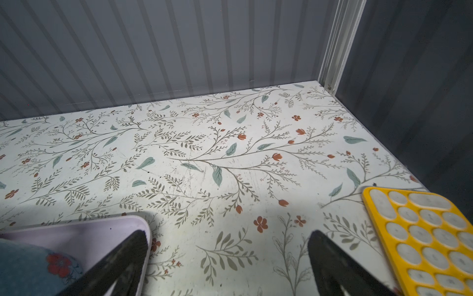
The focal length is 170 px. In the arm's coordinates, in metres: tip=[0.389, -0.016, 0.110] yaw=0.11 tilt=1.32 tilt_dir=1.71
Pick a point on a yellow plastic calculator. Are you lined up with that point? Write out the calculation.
Yellow plastic calculator: pixel (424, 230)
Spot straight below the gripper: (235, 283)
Error right in the image ≈ 0.190 m
Error up in the image ≈ 0.031 m
Image right, in the arm's axes = (cos(yaw), sin(yaw)) = (cos(0.11), sin(0.11)) = (0.994, 0.110)
Image up, in the arm's axes = (-sin(yaw), cos(yaw)) = (-0.110, 0.994)
Move = error right * image right + error up * image up = 0.190 * (0.994, 0.110) + 0.031 * (-0.110, 0.994) = (0.185, 0.052) m
Goal = tip + move = (0.389, -0.016) + (0.185, 0.052) = (0.574, 0.036) m
Distance to move = sqrt(0.185^2 + 0.052^2) = 0.192 m
Lined up (within 0.02 m)? 0.192 >= 0.02, so no
